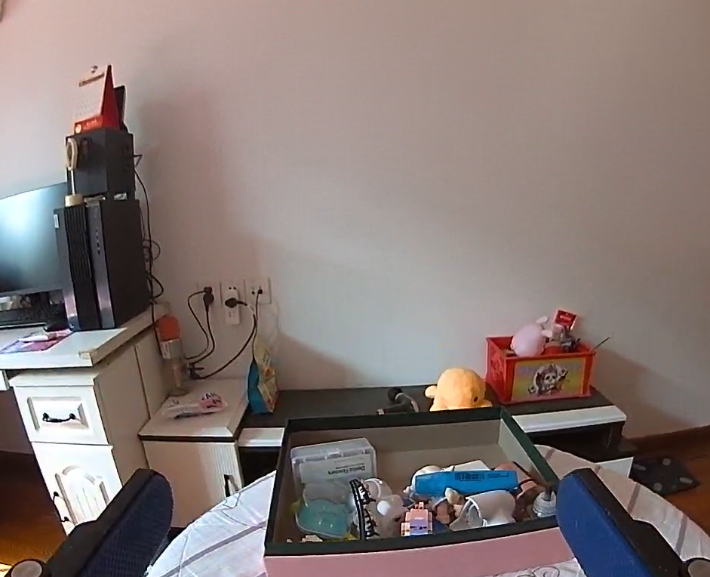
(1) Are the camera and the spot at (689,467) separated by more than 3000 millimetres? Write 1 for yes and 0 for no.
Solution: 0
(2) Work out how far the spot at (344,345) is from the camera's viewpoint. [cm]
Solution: It's about 156 centimetres away.
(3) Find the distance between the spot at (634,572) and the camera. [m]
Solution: 0.06 metres from the camera.
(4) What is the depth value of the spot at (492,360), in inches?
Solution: The camera is 59 inches from the spot at (492,360).
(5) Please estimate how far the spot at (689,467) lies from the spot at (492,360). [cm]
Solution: They're about 106 centimetres apart.
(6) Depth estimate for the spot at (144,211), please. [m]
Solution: Around 1.47 metres.
